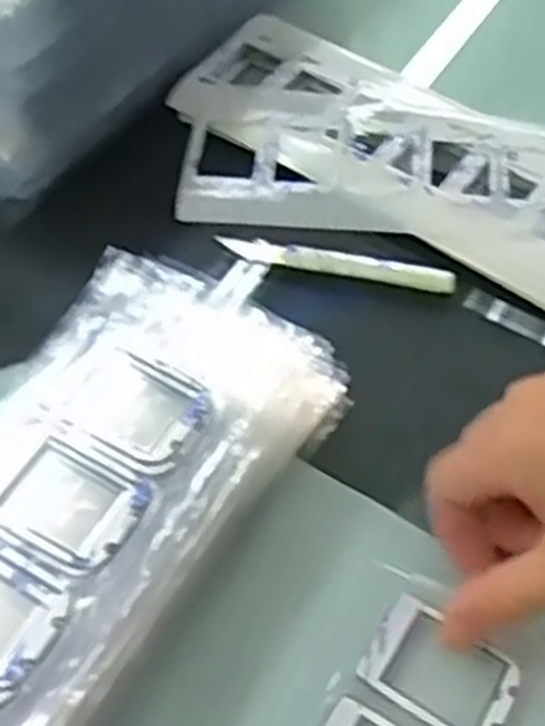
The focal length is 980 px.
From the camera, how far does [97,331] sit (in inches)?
14.30

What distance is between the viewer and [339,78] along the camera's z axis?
0.505 metres

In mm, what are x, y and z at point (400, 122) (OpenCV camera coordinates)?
(66, -124, 488)

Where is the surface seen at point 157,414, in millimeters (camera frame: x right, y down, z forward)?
(-39, 16, 343)

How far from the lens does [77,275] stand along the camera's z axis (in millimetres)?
520

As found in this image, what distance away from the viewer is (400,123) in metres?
0.487

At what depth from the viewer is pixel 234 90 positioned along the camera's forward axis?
0.498 metres

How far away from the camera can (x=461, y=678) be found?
1.156 feet

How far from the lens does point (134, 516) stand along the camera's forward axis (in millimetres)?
323

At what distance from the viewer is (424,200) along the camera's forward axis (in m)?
0.456

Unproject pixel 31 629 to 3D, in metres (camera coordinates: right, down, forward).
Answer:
(-0.070, 0.077, 0.305)

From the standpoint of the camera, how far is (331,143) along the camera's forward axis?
1.567 feet
